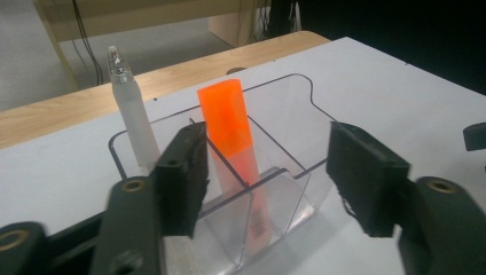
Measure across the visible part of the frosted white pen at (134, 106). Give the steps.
Actual span ~ 1.0 cm
Edges: (121, 111), (142, 104)
Apparent span = sqrt((142 - 121)**2 + (111 - 104)**2) = 22 px
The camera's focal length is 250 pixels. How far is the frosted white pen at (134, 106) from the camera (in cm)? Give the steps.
Distance from the camera = focal length * actual span / apparent span = 250 * 1.0 / 22 = 11.4 cm
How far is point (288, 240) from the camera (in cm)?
19.4
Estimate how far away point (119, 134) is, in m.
0.121
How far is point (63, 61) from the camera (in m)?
1.314
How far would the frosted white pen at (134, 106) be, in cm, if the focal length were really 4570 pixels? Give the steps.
Distance from the camera = focal length * actual span / apparent span = 4570 * 1.0 / 22 = 207.7 cm
